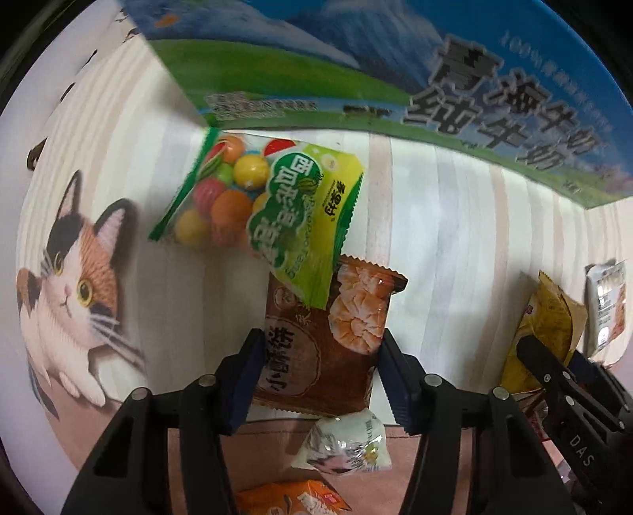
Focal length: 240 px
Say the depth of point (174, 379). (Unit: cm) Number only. 11.6
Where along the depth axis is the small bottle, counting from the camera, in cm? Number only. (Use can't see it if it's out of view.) can't see it
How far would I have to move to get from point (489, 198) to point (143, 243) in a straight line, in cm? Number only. 21.1
